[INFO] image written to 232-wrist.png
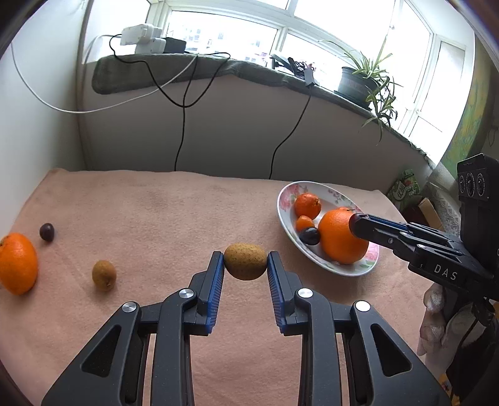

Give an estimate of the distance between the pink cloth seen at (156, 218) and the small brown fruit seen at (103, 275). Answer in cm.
10.3 cm

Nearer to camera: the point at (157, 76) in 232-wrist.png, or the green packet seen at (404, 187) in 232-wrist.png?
The point at (157, 76) in 232-wrist.png

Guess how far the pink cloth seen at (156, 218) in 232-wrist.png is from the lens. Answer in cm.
22.3 cm

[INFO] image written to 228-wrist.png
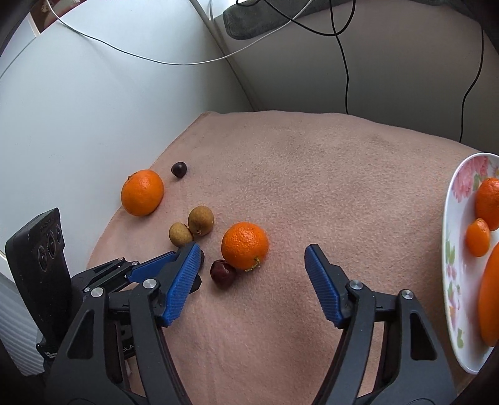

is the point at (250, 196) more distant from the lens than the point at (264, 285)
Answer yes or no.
Yes

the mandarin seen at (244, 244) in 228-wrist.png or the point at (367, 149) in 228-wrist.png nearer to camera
The mandarin seen at (244, 244) in 228-wrist.png

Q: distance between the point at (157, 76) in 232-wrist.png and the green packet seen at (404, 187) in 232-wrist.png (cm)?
100.1 cm

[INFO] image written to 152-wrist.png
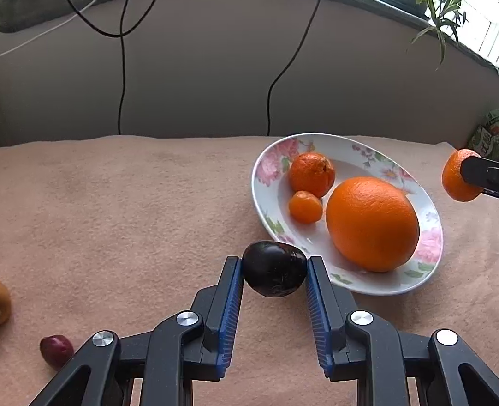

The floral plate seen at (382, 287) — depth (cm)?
17.0 cm

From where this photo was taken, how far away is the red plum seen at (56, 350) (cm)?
11.9 cm

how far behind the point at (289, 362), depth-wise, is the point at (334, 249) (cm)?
5.9 cm

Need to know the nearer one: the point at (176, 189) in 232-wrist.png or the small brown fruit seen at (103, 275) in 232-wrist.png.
The small brown fruit seen at (103, 275) in 232-wrist.png

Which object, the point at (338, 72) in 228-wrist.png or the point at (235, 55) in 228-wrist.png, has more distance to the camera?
The point at (235, 55) in 228-wrist.png

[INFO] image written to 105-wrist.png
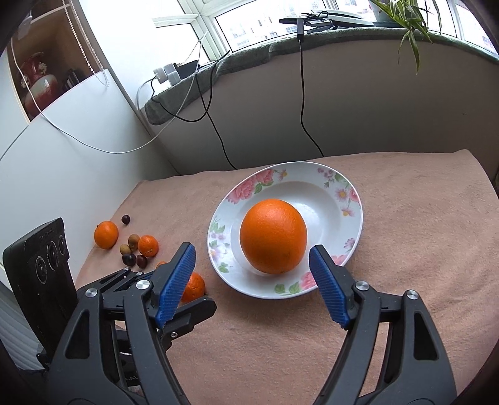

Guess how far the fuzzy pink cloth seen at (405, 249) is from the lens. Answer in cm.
14.6 cm

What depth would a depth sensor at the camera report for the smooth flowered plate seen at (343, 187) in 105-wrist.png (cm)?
20.1 cm

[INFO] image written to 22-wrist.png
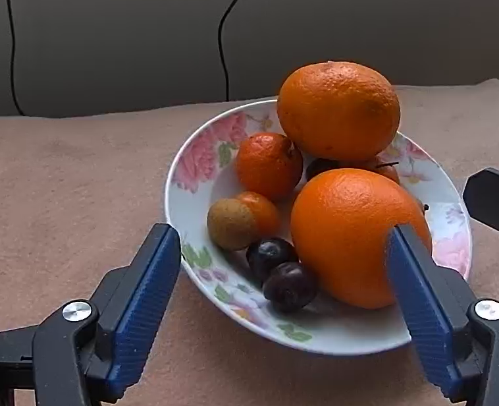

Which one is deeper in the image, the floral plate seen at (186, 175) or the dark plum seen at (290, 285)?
The floral plate

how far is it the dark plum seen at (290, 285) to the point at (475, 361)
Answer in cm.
11.6 cm

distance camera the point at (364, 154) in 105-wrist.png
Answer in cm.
25.9 cm

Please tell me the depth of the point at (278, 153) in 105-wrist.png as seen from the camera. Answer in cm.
46.9 cm

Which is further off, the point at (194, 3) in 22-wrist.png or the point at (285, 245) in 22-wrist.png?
The point at (194, 3) in 22-wrist.png

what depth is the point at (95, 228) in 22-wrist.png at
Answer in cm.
22.6 cm

